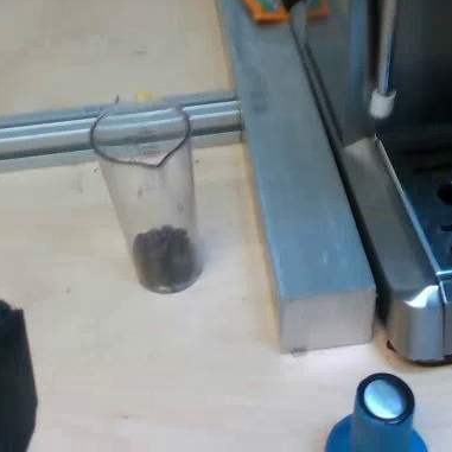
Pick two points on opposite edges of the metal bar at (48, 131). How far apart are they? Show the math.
Actual size ≈ 3.6 cm
Opposite edges: (46, 113), (53, 164)
Size in the image = √((53 - 46)² + (164 - 113)²) = 51 px
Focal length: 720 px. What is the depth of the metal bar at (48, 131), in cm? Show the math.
Distance = focal length · actual size / size in the image = 720 · 3.6 / 51 = 50.8 cm
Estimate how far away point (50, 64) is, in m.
0.613
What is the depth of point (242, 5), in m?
0.574
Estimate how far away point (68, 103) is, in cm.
57.3
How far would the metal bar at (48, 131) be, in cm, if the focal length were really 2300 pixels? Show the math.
Distance = focal length · actual size / size in the image = 2300 · 3.6 / 51 = 162.4 cm
